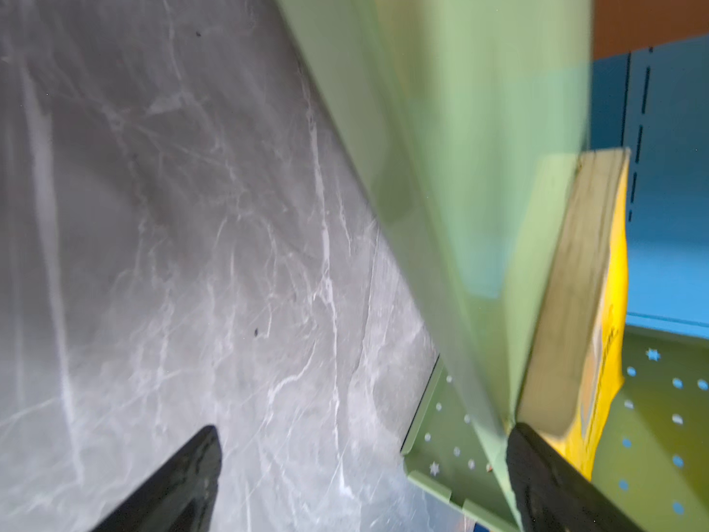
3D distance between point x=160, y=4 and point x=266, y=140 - 0.062 m
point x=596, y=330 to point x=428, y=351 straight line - 0.235 m
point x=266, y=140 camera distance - 0.169 m
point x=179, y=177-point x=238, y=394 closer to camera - point x=179, y=177
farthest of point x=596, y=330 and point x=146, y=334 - point x=146, y=334
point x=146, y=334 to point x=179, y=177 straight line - 0.062 m
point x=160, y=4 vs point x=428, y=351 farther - point x=428, y=351
